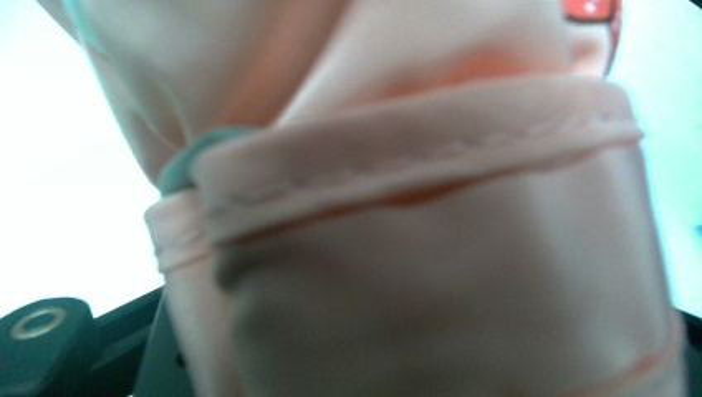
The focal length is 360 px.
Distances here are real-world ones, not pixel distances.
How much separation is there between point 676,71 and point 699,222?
0.152 meters

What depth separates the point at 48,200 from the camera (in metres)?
0.280

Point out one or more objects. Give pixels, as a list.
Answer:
- pink cuff (414,215)

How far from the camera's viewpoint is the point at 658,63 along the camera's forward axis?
1.137 ft

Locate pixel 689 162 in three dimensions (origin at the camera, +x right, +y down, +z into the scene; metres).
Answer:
(0.298, -0.032, 0.314)

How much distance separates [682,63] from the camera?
1.143ft

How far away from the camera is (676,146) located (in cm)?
31.9

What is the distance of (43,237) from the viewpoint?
270 mm

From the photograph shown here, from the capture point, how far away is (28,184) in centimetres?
28.3

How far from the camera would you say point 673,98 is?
1.099 ft

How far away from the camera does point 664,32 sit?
0.360 metres

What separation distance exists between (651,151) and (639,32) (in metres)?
0.135

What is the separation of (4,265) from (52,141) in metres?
0.103

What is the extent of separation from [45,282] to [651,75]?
54.8 centimetres

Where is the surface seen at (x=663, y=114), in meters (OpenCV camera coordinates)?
(0.287, -0.077, 0.329)
